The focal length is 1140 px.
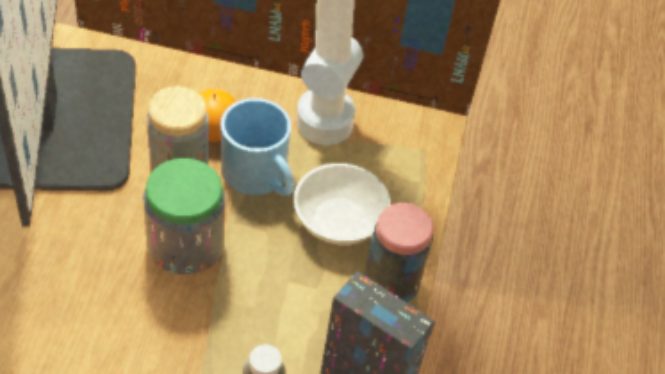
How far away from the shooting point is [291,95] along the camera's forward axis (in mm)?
1428

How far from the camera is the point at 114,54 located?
1.430m

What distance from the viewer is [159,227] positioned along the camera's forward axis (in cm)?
118.4

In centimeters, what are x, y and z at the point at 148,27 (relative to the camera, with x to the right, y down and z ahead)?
(-27.4, -23.7, 171.8)

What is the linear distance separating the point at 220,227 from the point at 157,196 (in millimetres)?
77

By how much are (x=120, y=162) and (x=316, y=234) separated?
0.251 meters

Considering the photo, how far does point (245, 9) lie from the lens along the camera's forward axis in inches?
64.85

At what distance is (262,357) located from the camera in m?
1.087

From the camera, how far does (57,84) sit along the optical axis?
1390mm

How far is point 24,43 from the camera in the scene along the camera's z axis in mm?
1078

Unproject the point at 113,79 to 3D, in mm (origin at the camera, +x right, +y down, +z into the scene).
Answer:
(-268, -131, 1404)

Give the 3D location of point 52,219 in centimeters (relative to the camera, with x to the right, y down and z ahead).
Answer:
(-31.4, 3.7, 127.8)

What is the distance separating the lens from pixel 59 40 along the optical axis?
1.450 metres

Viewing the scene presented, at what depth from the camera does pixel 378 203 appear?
131.0cm
